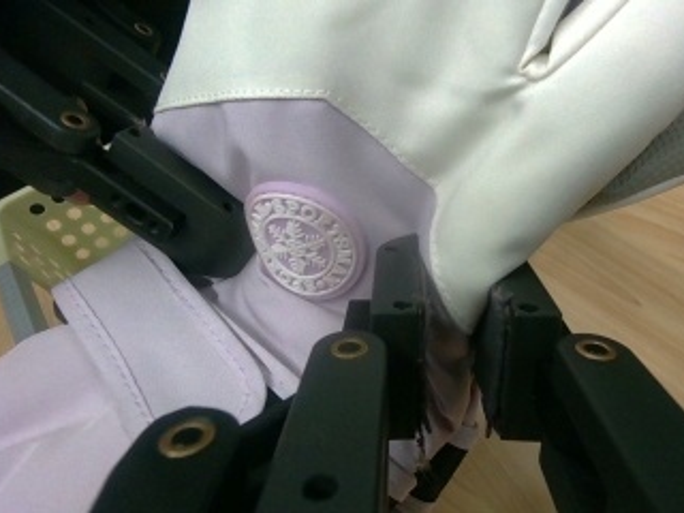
Input: To grab the round snowflake badge at <304, 238> from the side while staying clear of the glove at <417, 118>, approach from its right or left side, camera's view?
Output: left
Input: Listing them right to left as the camera sees them, which should I name first, the round snowflake badge at <304, 238> or the glove at <417, 118>?
Output: the glove
